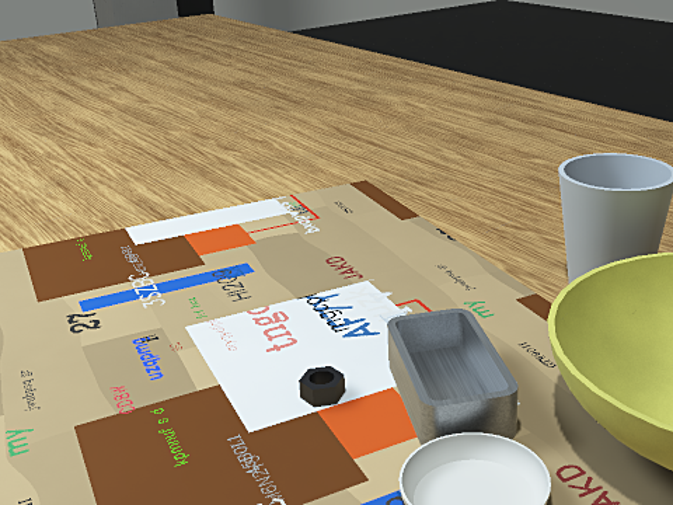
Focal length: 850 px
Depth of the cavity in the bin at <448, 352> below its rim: 2 cm
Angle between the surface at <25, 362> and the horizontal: 0 degrees
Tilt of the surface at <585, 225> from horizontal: 82 degrees
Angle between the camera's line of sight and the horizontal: 24 degrees
